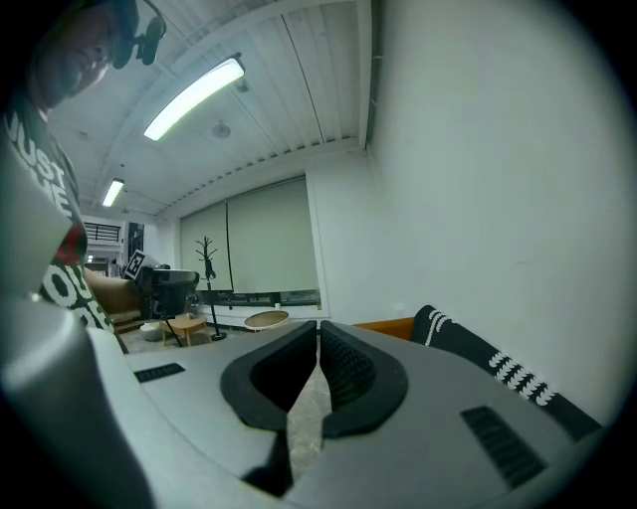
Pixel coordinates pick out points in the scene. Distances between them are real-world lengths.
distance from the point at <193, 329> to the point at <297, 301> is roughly 1.6 m
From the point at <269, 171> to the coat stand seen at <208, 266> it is 1.8 m.
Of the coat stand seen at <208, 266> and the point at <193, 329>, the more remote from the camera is the coat stand seen at <208, 266>.
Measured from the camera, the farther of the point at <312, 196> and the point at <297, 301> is the point at <297, 301>.
